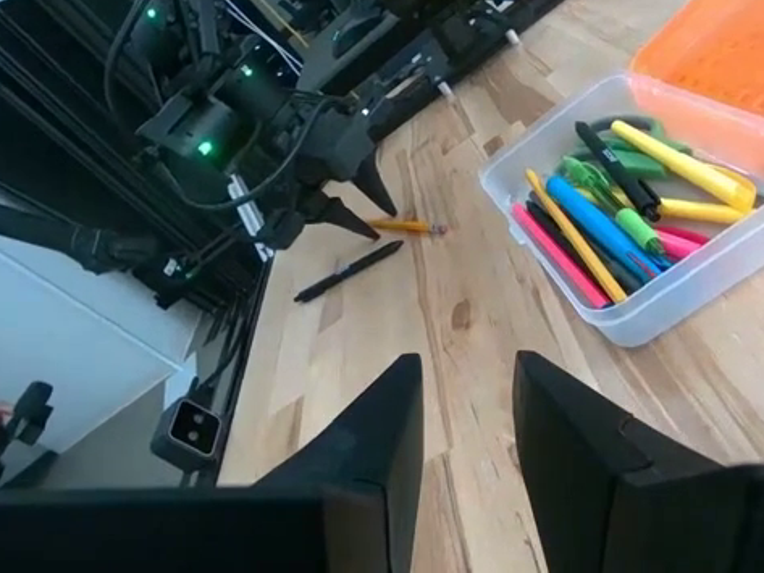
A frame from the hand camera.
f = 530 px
Quick sanity check: is the box located at 616,210 closer than 100 mm to the end effector tips?
no
